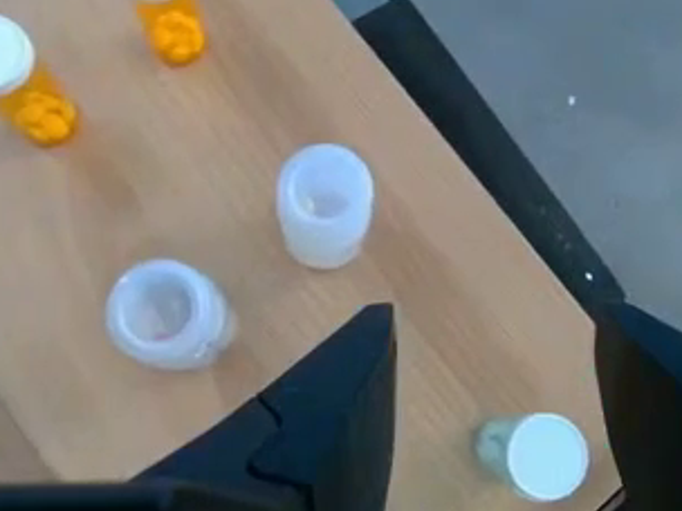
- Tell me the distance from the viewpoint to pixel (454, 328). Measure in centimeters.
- About 29.8 centimeters from the camera.
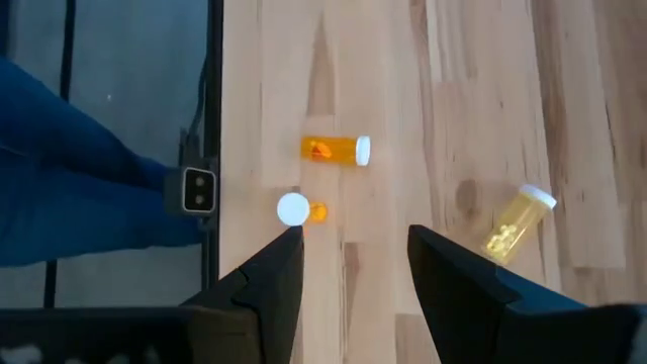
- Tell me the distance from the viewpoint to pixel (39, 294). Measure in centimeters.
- About 148.8 centimeters from the camera.
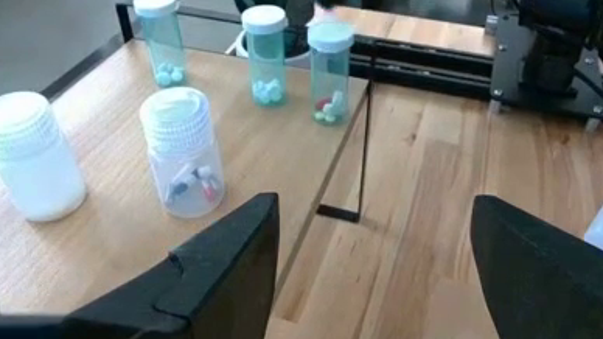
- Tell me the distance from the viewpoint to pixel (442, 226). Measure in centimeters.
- About 44.5 centimeters from the camera.
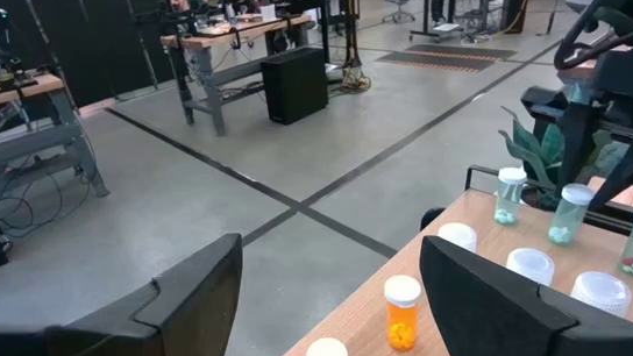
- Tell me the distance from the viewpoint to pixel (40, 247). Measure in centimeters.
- About 218.8 centimeters from the camera.
